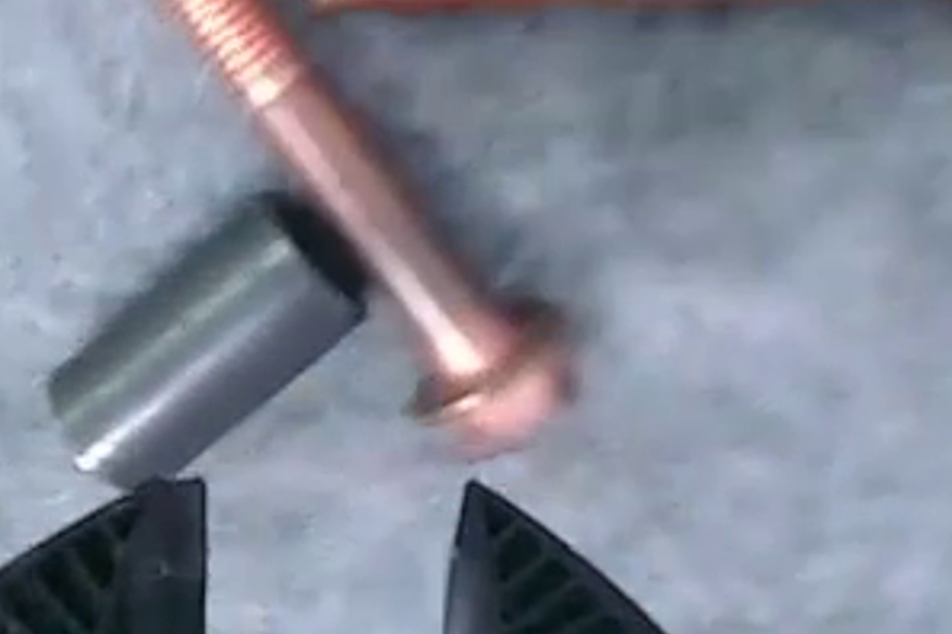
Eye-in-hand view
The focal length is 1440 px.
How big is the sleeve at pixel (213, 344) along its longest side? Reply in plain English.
3.7 cm.

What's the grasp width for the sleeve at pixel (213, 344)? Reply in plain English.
Probably around 1.8 cm.

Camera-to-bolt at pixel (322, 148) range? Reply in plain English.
It's about 15.1 cm away.

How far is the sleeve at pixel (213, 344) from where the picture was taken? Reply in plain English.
15.3 cm from the camera.

